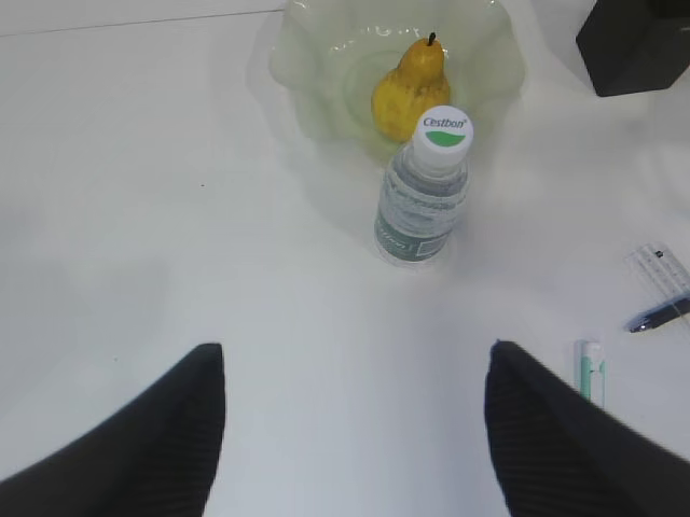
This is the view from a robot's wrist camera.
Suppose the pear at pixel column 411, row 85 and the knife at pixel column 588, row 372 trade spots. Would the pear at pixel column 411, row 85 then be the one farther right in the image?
yes
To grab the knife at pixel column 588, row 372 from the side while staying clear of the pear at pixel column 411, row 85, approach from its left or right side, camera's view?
right
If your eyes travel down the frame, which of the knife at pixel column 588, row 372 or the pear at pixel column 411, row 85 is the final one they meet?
the knife
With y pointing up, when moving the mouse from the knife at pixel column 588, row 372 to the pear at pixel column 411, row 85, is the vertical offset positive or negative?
positive
